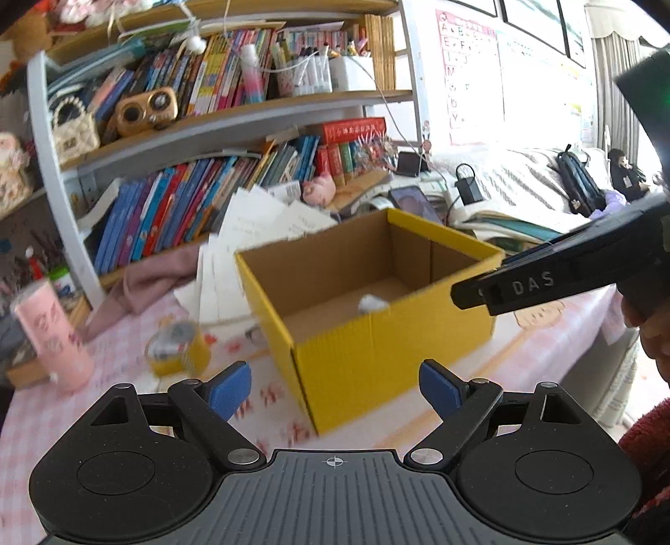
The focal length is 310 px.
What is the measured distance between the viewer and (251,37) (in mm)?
563

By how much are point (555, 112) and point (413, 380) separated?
2.393 m

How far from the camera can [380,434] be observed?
0.891 feet

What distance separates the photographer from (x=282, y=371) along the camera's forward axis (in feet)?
1.052

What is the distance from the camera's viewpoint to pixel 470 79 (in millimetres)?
1168

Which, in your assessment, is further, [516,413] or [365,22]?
[365,22]

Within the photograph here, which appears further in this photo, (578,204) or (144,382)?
(578,204)

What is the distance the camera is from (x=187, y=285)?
55.3 centimetres

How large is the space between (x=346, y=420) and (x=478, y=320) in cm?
17.8

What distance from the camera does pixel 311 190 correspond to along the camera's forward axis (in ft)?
2.428

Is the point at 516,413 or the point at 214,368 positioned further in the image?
the point at 214,368

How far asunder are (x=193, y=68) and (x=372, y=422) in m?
0.794

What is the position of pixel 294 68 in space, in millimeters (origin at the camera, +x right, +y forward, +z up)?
(-97, 582, 503)

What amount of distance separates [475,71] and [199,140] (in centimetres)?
131.8

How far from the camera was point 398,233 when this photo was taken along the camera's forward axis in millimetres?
460

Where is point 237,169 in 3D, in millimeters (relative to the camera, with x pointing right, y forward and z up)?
(-247, 707, 295)

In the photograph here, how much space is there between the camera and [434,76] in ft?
3.556

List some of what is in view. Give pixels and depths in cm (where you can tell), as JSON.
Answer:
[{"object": "wall poster", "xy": [473, 79], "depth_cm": 117.3}, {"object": "shelf post", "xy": [63, 188]}]
